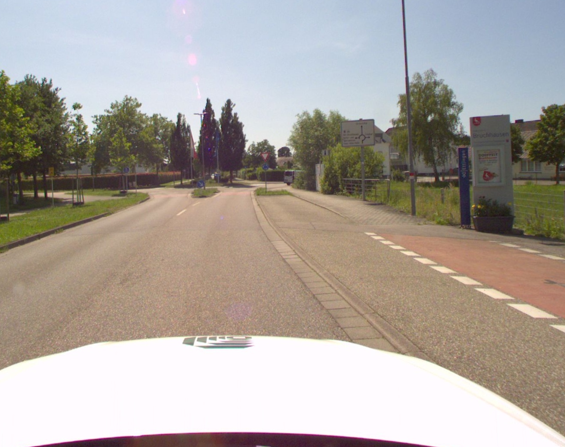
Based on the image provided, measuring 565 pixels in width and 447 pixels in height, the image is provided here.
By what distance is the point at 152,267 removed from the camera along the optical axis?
7.01m

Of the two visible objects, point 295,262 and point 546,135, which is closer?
point 295,262

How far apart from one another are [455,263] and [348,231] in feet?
13.4

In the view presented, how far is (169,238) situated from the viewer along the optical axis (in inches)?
409

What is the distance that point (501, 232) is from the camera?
1282cm

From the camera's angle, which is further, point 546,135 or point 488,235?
point 546,135

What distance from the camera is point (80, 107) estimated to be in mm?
29056

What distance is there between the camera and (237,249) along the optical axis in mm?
8887

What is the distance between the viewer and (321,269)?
7088mm

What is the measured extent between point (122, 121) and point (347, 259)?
6482 cm

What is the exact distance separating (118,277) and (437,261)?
5575mm

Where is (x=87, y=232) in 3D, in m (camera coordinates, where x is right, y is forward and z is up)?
(-5.93, 12.11, -0.29)

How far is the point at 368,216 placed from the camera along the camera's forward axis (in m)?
15.4

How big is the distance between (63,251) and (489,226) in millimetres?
11143

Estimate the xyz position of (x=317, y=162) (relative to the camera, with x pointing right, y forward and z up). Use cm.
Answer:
(262, 3607, 509)

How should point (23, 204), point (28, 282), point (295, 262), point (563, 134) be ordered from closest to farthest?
point (28, 282)
point (295, 262)
point (23, 204)
point (563, 134)

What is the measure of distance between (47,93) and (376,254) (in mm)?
39493

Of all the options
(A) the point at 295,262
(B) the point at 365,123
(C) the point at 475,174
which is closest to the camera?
(A) the point at 295,262

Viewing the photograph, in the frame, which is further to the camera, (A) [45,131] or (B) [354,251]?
(A) [45,131]

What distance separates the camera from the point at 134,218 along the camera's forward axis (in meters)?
16.6

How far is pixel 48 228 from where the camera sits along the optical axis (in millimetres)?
12163

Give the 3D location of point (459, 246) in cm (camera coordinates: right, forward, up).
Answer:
(371, 1015, -44)

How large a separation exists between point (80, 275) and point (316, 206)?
14632 millimetres
